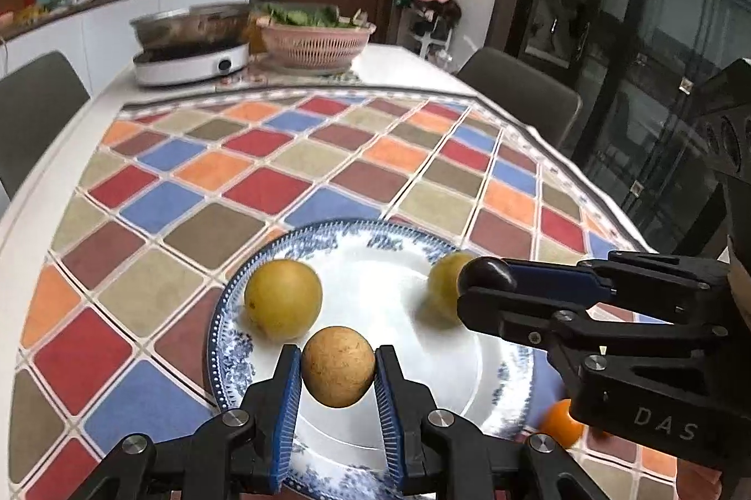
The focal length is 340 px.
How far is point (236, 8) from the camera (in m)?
0.451
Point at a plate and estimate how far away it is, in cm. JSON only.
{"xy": [507, 374], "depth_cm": 19.9}
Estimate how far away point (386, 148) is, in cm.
40.1
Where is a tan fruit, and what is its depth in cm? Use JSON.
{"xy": [338, 367], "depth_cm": 10.2}
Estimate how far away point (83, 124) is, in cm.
42.1
